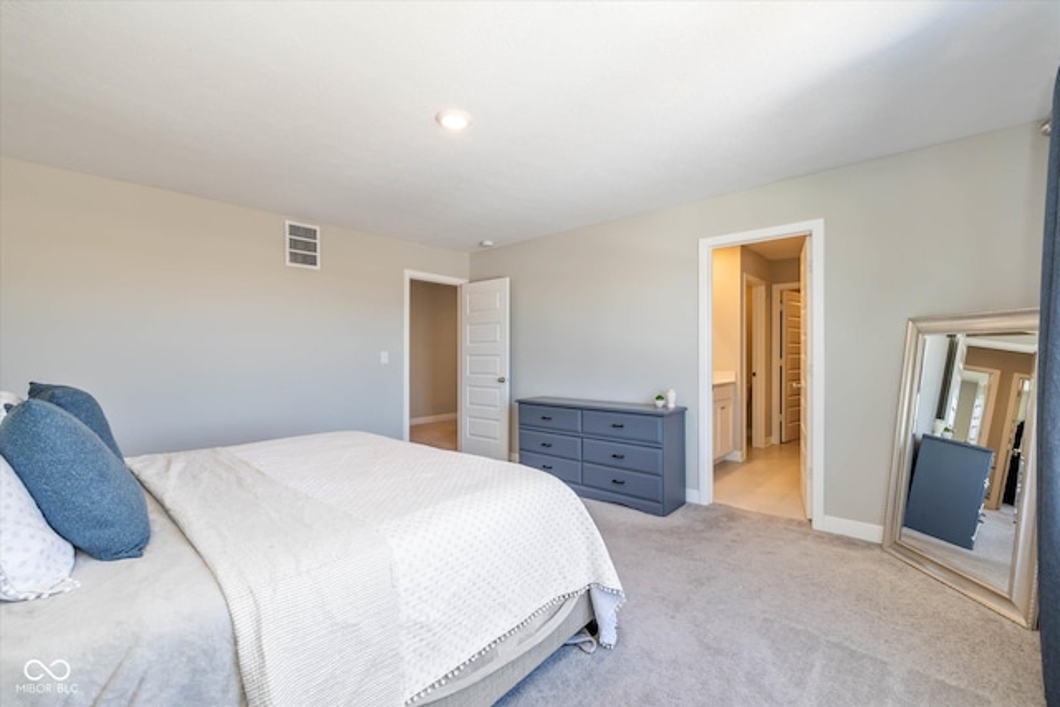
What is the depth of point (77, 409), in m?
1.72
